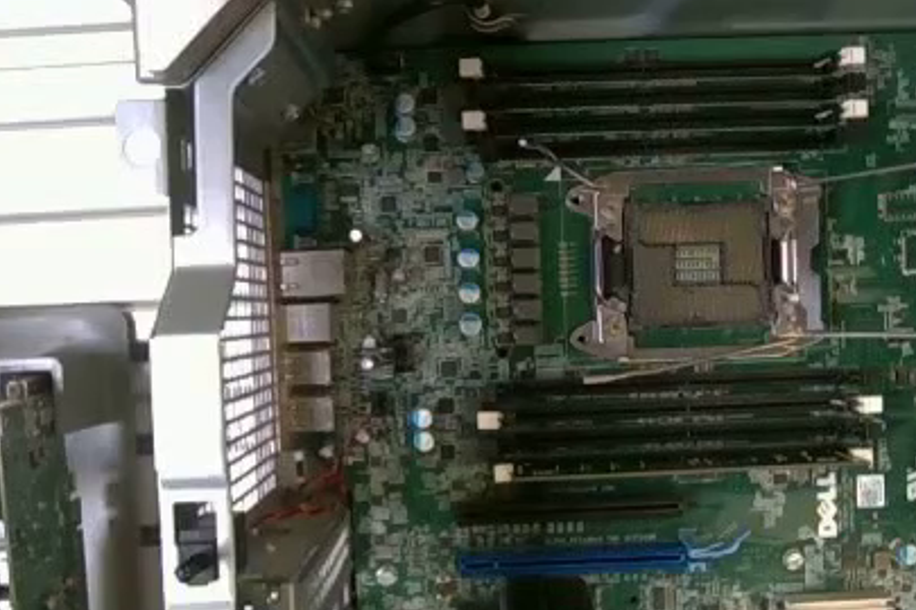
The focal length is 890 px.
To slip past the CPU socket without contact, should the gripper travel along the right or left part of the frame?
left
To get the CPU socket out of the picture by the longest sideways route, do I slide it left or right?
left
